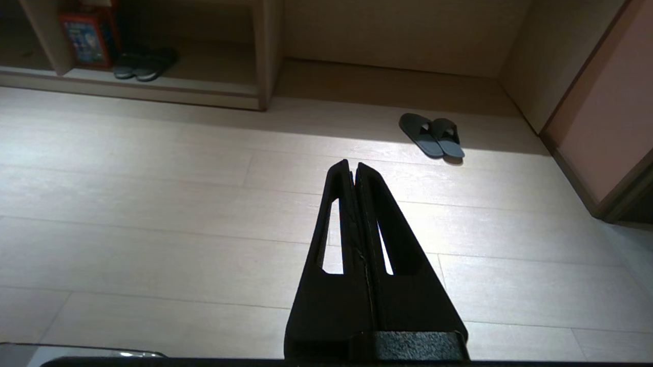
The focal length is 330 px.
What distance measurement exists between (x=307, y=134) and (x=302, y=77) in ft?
1.510

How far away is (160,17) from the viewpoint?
5.251ft

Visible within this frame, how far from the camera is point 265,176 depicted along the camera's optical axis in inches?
43.76

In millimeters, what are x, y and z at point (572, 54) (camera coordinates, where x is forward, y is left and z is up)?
(1238, -936, 491)

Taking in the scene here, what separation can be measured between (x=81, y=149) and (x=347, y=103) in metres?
1.027

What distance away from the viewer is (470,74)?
1775 mm

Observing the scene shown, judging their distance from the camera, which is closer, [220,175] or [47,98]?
[220,175]

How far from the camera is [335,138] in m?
1.295

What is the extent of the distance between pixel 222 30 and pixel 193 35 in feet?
0.505

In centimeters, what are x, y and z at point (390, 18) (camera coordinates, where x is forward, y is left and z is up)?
(159.6, -30.8, 80.1)

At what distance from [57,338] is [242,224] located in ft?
1.542

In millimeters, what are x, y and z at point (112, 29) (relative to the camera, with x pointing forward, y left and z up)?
(1372, 896, 643)

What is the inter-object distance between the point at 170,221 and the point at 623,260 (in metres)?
1.354

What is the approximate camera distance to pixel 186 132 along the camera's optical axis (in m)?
1.236

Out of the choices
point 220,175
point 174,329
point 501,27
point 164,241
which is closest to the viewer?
point 174,329

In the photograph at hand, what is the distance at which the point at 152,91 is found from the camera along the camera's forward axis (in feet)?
4.352

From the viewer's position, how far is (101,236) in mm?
890

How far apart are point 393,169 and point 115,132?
3.351 ft

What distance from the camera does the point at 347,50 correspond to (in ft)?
5.613

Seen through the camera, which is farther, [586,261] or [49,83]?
[49,83]

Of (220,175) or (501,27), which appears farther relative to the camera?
(501,27)

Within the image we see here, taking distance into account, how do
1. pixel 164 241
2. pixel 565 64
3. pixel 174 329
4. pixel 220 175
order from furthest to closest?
pixel 565 64
pixel 220 175
pixel 164 241
pixel 174 329

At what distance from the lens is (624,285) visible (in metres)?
0.925
